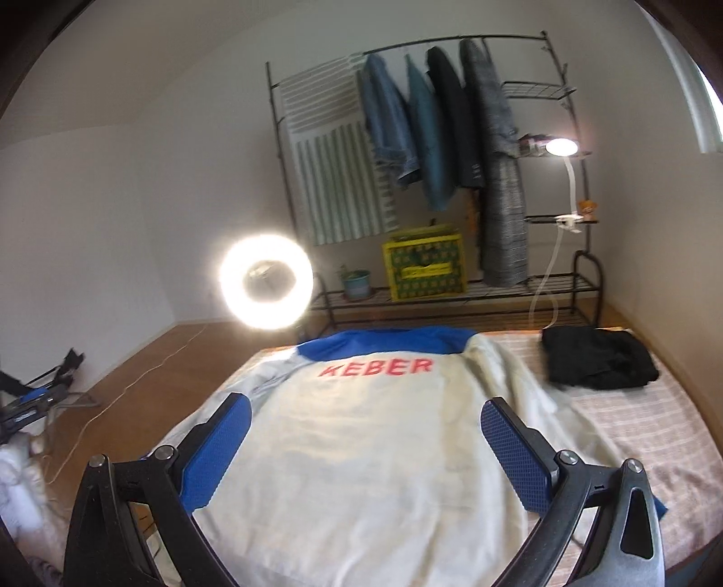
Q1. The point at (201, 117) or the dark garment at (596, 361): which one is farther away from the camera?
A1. the point at (201, 117)

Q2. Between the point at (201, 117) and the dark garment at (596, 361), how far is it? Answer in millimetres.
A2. ~2654 mm

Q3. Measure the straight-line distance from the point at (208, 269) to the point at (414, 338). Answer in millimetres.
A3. ~2035 mm

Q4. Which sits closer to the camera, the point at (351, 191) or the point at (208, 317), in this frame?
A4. the point at (351, 191)

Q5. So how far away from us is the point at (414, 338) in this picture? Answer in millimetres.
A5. ~709 mm

